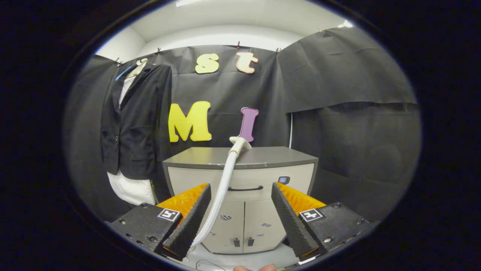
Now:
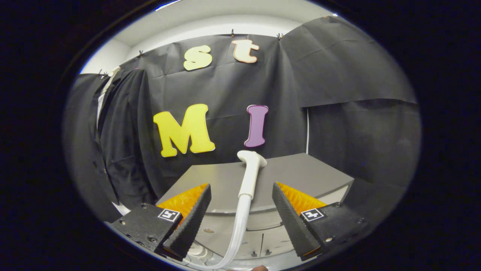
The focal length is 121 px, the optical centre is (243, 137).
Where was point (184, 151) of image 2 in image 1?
[185, 138]
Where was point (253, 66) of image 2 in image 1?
[250, 76]
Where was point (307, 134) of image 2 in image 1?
[290, 135]
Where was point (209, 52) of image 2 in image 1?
[217, 60]
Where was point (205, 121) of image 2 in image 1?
[206, 116]
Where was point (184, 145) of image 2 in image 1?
[186, 133]
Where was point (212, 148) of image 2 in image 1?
[209, 138]
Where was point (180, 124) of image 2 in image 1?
[185, 115]
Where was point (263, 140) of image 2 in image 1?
[252, 138]
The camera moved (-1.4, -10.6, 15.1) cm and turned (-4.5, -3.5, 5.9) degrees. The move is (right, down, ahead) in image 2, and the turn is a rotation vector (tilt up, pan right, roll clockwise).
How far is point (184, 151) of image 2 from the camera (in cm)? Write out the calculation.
Match in image 1: (185, 138)
Lens distortion: too large to triangulate
Estimated depth ~ 66.0 cm
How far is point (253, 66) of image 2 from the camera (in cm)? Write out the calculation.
Match in image 1: (250, 76)
Lens distortion: too large to triangulate
Estimated depth ~ 67.3 cm
